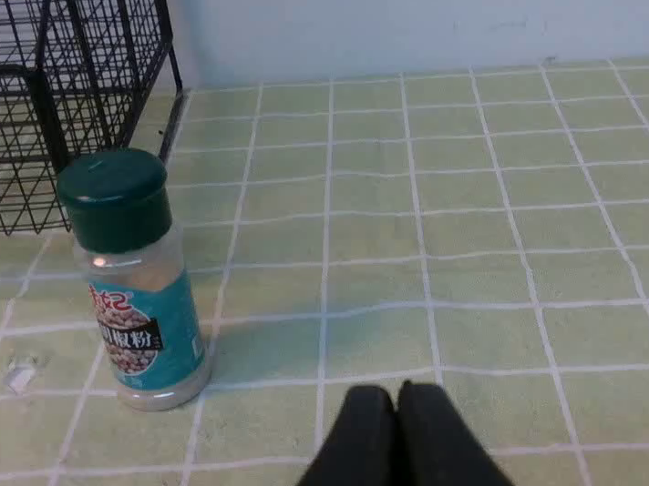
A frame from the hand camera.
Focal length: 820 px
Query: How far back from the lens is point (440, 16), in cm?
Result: 55.9 centimeters
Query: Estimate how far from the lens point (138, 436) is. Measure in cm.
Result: 32.8 centimeters
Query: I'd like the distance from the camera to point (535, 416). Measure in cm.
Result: 31.8 centimeters
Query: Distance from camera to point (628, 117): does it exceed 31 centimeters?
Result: yes
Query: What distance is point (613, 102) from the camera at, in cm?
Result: 52.1 centimeters
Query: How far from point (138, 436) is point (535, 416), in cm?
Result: 15.5 centimeters
